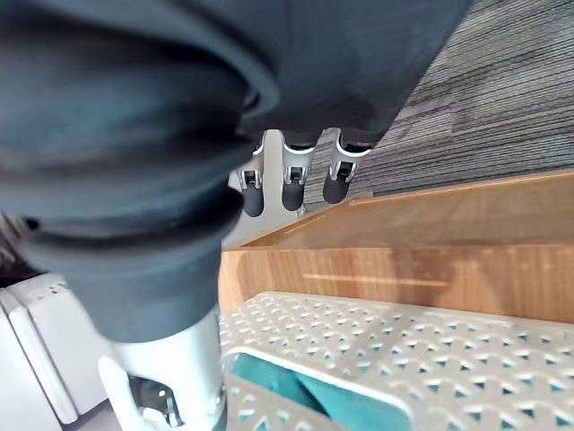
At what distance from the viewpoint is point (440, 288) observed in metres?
0.175

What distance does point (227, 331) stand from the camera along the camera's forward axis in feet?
0.676

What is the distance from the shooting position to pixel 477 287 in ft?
0.534

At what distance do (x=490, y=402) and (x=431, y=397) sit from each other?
0.022 m

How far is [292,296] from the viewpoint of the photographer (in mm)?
241

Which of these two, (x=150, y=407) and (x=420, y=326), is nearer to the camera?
(x=150, y=407)

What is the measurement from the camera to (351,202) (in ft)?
1.757

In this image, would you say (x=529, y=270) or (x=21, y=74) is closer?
(x=21, y=74)

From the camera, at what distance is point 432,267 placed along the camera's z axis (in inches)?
6.94

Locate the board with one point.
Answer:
[404,243]

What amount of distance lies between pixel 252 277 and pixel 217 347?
206mm

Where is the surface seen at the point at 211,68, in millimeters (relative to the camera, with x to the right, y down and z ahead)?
(-12, -26, 45)

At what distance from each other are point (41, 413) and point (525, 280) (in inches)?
18.26

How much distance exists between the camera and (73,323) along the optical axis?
322mm

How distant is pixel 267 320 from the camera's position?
0.696 ft

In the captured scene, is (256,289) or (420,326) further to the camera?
(256,289)

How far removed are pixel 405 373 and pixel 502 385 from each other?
39 millimetres

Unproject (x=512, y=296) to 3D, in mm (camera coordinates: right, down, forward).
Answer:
(131, 40, 153)
